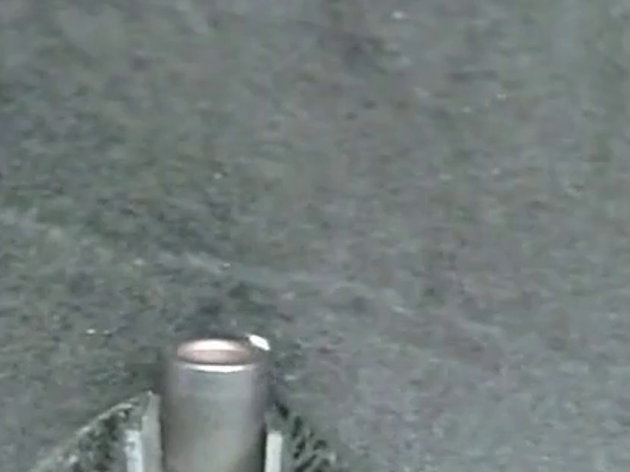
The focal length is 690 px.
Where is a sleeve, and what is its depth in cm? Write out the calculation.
Location: (214, 389)
Edge pixels: (164, 452), (260, 452)
Apparent size = 260 - 164 = 96 px
Physical size ~ 1.6 cm
Distance = focal length * physical size / apparent size = 690 * 1.6 / 96 = 11.5 cm
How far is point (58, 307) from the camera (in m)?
0.132
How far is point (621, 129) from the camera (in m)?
0.118
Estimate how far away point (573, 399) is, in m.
0.127
